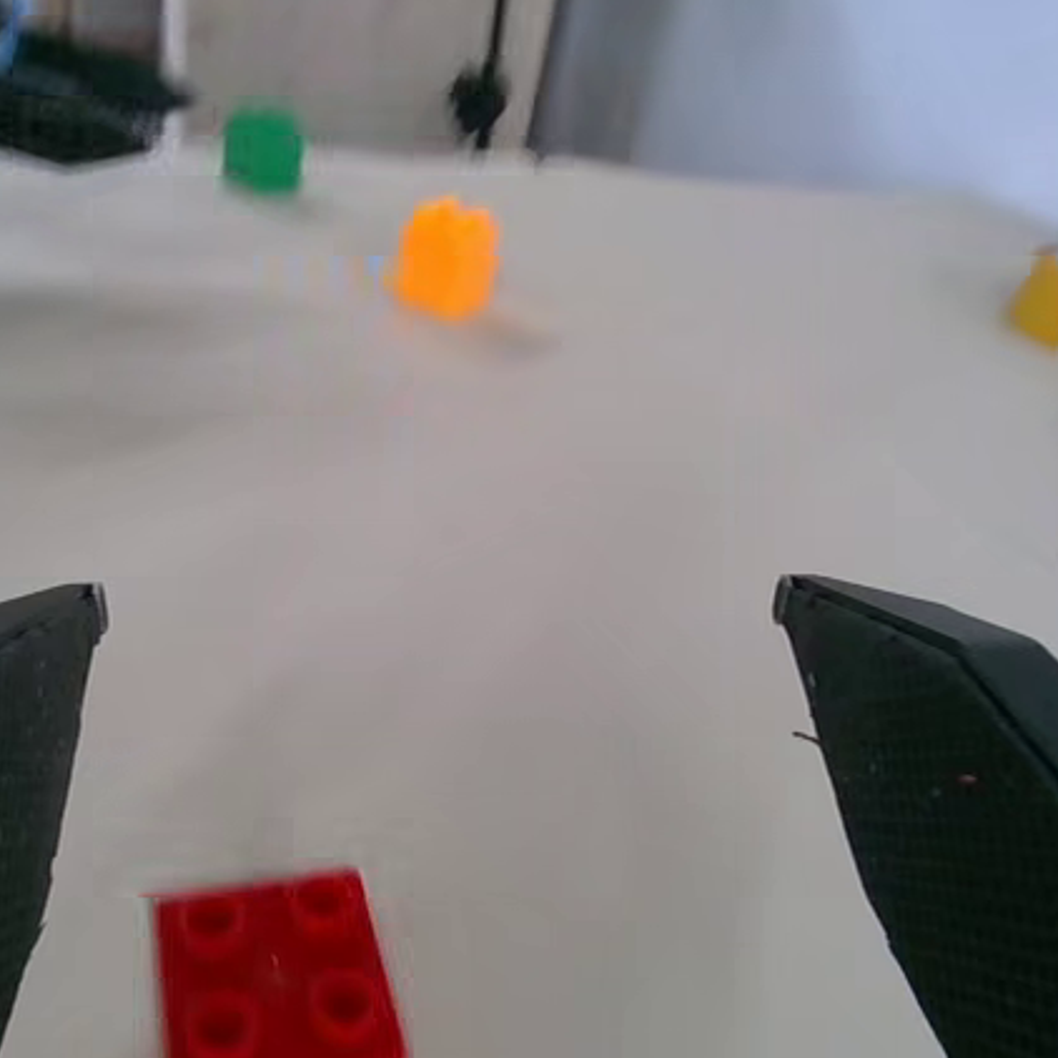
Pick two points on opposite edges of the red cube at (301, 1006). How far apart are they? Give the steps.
Actual size ≈ 3.0 cm
Endpoints: (163, 1017), (395, 1000)
Size in pixels = sqrt((395 - 163)^2 + (1017 - 1000)^2) = 233 px
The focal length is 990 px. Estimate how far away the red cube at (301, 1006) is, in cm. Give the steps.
Distance from the camera = focal length * actual size / size in pixels = 990 * 3.0 / 233 = 12.7 cm
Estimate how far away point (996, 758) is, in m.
0.069
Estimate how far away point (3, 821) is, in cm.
7.5
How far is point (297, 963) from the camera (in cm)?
13.2
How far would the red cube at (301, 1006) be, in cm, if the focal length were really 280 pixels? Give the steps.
Distance from the camera = focal length * actual size / size in pixels = 280 * 3.0 / 233 = 3.6 cm
